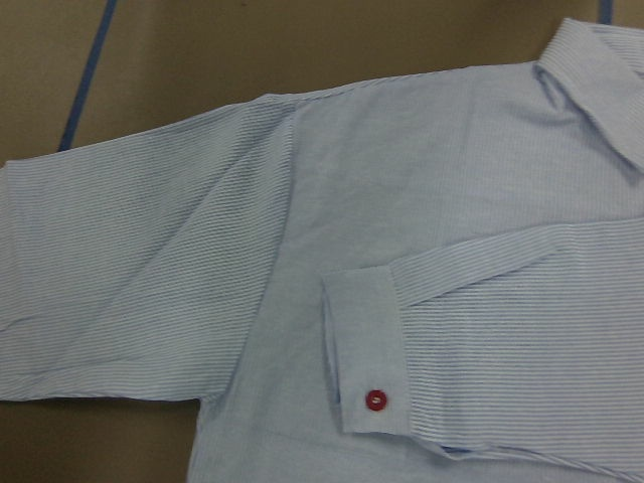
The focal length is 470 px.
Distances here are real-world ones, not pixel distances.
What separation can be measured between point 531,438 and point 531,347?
52 millimetres

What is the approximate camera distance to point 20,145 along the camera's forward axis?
0.377 m

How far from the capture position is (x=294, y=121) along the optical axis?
346 mm

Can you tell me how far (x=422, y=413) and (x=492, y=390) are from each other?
4.4cm

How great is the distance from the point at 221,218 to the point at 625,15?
32.7cm

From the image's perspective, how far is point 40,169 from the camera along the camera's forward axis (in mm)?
364

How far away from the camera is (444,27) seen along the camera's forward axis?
1.152 ft

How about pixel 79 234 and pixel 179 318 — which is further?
pixel 79 234

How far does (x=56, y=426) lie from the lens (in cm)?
31.6

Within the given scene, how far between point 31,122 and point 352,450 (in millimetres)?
355

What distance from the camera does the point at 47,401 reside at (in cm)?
32.1

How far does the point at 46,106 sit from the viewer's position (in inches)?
15.08

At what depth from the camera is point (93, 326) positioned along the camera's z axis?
329 millimetres

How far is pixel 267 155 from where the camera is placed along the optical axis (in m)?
0.342

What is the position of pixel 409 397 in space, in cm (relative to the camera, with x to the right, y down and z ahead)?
(5.3, 9.7, 28.5)

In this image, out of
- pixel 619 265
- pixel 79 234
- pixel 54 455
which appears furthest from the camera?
pixel 79 234

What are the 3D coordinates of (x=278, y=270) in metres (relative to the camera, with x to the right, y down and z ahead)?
(-0.031, 0.021, 0.320)

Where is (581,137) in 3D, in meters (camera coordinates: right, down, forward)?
(0.175, -0.070, 0.315)

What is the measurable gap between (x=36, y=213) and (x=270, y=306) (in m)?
0.199

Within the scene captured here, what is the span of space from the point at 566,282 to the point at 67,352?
0.337 metres

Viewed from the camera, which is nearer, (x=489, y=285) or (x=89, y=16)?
(x=489, y=285)

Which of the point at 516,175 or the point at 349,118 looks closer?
the point at 516,175

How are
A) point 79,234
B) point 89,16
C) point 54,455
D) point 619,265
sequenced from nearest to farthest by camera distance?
1. point 619,265
2. point 54,455
3. point 79,234
4. point 89,16
